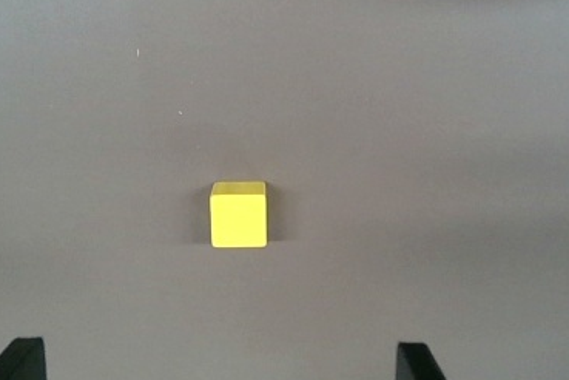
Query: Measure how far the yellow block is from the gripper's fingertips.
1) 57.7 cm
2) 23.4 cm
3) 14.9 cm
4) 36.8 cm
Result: 4) 36.8 cm
